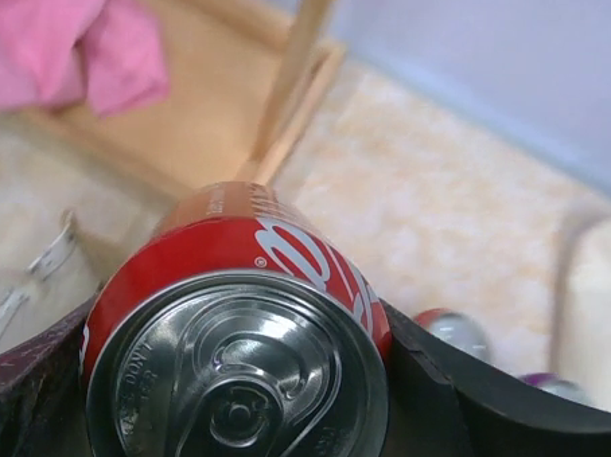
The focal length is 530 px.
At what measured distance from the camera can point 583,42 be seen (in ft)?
1.71

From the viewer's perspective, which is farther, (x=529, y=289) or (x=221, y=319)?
(x=529, y=289)

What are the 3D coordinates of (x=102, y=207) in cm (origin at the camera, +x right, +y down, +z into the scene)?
(-18.7, -1.9, 47.2)

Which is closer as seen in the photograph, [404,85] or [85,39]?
[85,39]

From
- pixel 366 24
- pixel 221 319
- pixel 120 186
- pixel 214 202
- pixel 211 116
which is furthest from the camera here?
pixel 366 24

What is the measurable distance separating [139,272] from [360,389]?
48mm

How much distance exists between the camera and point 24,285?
29.9cm

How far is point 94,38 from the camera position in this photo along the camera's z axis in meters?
0.48

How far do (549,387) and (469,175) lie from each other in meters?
0.26

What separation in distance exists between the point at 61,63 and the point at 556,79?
0.49 metres

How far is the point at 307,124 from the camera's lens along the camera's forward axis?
1.766 feet

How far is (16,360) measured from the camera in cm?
8.8

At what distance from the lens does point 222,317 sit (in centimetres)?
9.4

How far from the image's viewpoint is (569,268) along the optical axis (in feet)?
1.81

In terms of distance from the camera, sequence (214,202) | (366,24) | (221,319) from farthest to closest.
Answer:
(366,24), (214,202), (221,319)

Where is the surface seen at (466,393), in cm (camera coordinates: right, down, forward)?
(2.4, 2.5, 8.1)

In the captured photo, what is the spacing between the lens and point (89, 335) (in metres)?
0.10

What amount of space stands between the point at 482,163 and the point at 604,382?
0.24m

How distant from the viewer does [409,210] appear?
55.3 cm

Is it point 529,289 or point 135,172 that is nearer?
point 135,172

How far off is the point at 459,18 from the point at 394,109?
0.11 metres

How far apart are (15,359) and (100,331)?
1.5cm

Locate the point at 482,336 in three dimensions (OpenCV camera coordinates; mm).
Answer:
(130, 80, 401)
